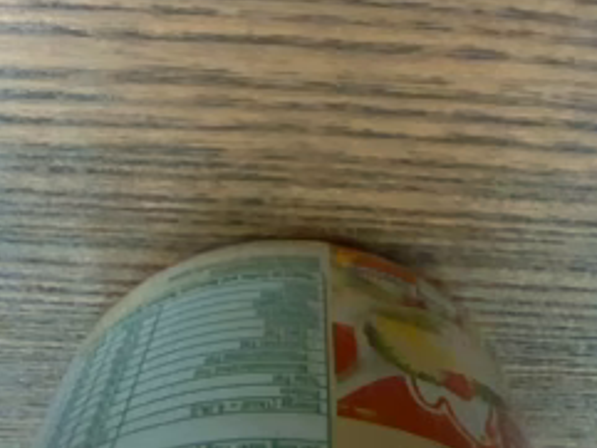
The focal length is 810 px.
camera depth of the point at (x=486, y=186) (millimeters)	110
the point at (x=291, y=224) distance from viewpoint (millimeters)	113
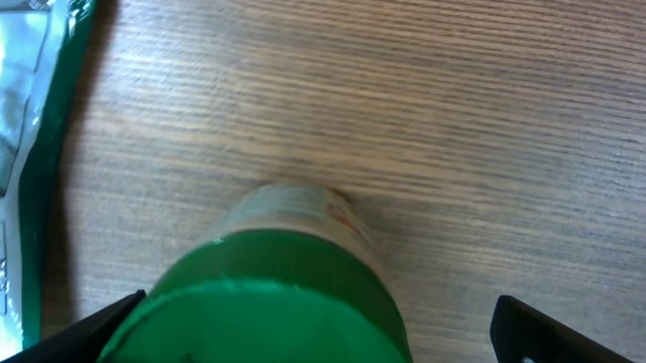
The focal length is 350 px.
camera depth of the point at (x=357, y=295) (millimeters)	67
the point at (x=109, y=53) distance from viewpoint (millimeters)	134
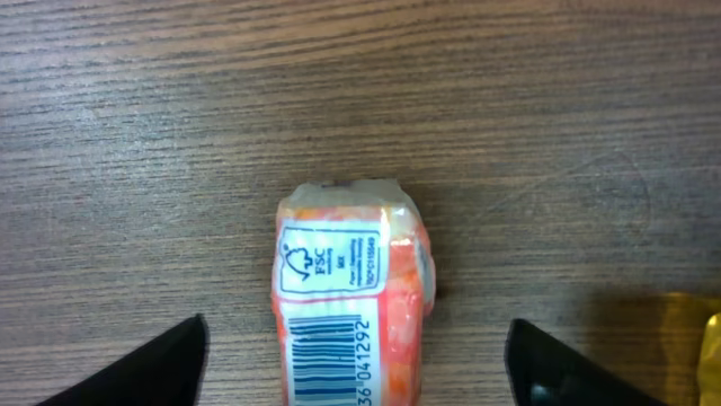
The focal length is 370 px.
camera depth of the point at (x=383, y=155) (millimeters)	111
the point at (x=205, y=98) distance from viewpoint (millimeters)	111
